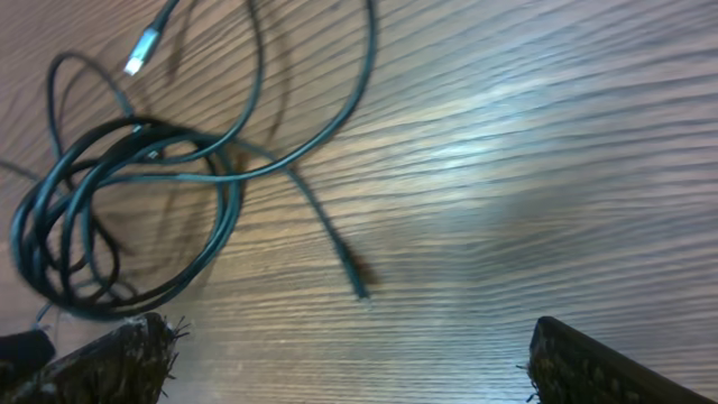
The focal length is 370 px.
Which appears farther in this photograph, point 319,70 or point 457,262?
point 319,70

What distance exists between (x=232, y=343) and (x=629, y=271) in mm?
235

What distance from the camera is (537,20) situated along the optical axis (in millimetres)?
167

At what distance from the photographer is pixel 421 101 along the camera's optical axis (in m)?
0.189

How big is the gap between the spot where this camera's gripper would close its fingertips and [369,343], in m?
0.126

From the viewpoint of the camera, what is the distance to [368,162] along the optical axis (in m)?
0.203

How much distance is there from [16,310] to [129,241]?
0.179m

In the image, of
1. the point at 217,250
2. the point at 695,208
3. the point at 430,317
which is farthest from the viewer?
the point at 217,250

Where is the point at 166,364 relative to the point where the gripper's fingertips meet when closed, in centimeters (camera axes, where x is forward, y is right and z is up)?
(-0.3, -4.8, -0.7)

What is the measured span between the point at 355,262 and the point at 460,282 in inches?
2.34

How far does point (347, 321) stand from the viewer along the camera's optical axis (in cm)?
21.5

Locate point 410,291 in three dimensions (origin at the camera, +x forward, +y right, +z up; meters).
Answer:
(0.200, 0.030, -0.050)

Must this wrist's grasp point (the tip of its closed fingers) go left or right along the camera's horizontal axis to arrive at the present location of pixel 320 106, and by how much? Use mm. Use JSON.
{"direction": "left", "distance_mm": 20}

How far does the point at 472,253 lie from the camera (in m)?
0.186

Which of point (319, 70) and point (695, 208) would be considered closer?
point (695, 208)

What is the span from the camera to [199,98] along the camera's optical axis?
0.244 metres

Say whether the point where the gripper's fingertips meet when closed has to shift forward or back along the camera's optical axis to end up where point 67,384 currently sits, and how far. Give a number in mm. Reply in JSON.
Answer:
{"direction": "back", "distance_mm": 34}

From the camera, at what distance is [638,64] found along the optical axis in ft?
0.504

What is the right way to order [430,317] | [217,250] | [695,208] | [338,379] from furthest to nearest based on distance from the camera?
[217,250] > [338,379] > [430,317] > [695,208]

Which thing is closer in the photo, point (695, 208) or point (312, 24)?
point (695, 208)

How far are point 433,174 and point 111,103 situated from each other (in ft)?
0.823

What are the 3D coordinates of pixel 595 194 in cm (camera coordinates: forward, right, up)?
(16.3, 10.8, 0.2)

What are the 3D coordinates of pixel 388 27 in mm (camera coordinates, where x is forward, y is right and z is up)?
(193, 17, 92)

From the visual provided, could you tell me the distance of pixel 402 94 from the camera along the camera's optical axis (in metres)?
0.193

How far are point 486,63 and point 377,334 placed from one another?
156mm

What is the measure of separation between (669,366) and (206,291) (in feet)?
0.854

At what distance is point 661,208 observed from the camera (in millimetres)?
155
